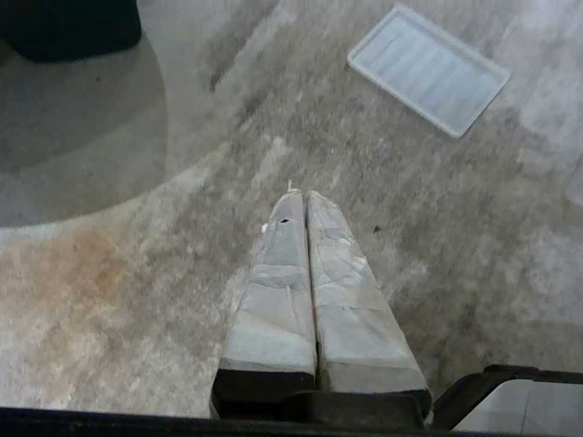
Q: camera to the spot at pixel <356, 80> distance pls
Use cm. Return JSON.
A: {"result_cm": 77.9}
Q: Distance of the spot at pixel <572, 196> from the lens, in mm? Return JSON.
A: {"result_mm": 728}
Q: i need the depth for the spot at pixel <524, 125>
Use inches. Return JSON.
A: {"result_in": 30.2}
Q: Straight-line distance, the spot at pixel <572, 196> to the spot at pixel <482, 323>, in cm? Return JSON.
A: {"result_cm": 29.1}
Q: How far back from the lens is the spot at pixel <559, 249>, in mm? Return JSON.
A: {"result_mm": 697}
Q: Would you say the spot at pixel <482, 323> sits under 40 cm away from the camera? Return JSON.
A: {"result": false}
